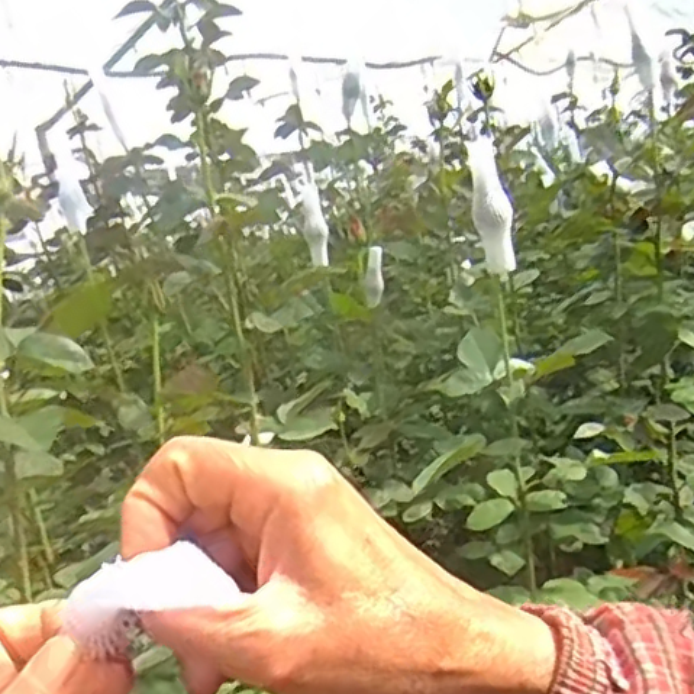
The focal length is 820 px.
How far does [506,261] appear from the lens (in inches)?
25.00

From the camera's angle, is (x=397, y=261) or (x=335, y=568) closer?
(x=335, y=568)

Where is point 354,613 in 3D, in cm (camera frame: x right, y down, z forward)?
(0.2, 8.5, 25.8)

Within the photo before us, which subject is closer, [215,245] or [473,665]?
[473,665]

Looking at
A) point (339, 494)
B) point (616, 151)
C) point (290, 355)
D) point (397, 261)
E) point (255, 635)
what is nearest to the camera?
point (255, 635)

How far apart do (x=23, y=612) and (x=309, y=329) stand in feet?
2.52

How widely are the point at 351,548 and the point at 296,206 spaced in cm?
80.6

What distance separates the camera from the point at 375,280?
3.930 feet

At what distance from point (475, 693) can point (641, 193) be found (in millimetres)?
817

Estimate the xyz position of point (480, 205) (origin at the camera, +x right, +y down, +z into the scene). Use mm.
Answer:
(102, -108, 626)

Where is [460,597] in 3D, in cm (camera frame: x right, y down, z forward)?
(4.1, 9.0, 29.0)

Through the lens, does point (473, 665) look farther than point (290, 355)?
No

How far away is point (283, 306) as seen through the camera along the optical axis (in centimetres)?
108.4

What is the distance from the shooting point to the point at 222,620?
0.815 feet

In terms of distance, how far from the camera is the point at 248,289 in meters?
1.09

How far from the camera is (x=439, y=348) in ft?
2.96

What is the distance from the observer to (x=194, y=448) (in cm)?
28.0

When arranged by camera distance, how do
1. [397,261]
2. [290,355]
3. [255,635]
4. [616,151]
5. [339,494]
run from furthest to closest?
[397,261]
[290,355]
[616,151]
[339,494]
[255,635]

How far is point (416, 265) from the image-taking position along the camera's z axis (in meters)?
1.13

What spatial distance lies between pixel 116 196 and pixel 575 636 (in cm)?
93.2

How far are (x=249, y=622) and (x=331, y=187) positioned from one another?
1219 mm

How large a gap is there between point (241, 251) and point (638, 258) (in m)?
0.50

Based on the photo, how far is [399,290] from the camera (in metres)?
1.17
